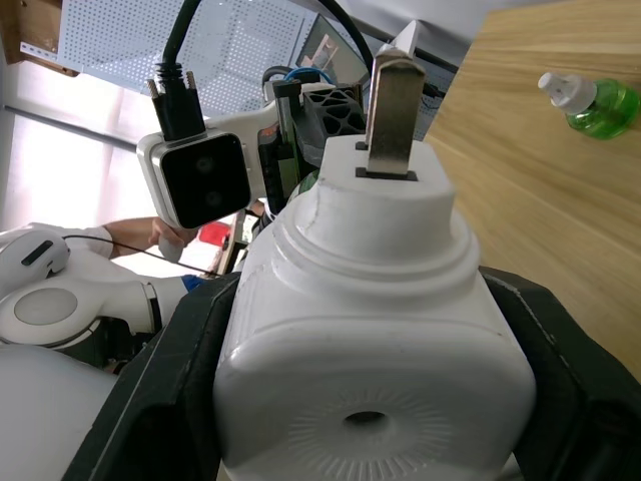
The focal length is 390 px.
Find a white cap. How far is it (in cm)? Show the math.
Location: (573, 92)
Edges: (543, 75), (590, 104)
Apparent size = √((590 − 543)² + (104 − 75)²) = 55 px
Physical size ≈ 4.6 cm
Depth = focal length × physical size ÷ apparent size = 390 × 4.6 ÷ 55 = 32.6 cm
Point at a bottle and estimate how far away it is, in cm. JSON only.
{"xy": [602, 107], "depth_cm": 32.4}
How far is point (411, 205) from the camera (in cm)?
6.1
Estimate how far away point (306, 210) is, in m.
0.073
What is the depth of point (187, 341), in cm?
6.7
